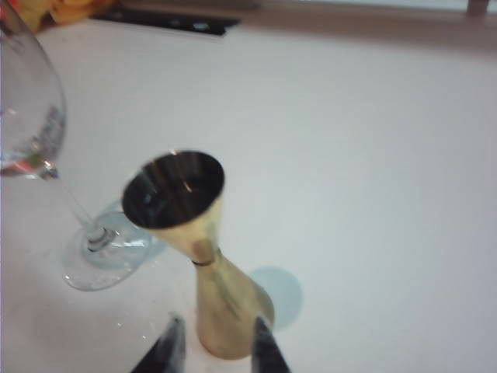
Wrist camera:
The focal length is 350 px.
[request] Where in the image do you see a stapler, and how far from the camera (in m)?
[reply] not visible
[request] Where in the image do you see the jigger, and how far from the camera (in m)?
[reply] (x=206, y=257), 0.166 metres
